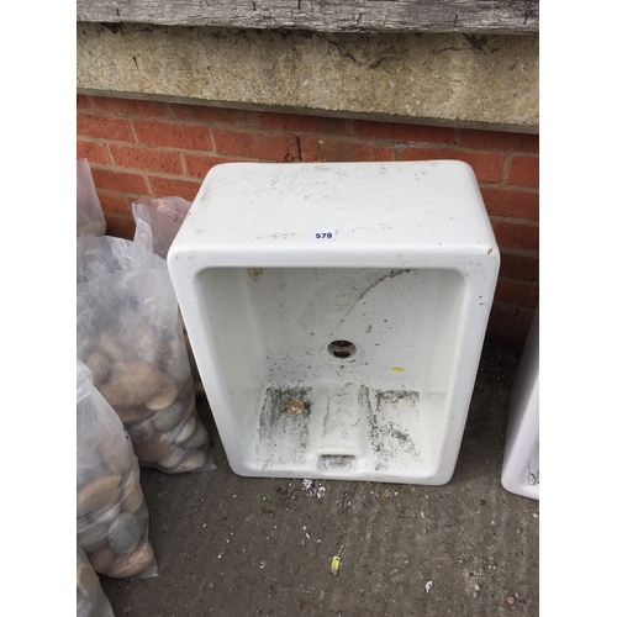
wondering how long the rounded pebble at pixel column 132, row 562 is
around 0.10 metres

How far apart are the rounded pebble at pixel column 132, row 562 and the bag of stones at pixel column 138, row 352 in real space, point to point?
Approximately 0.39 metres.

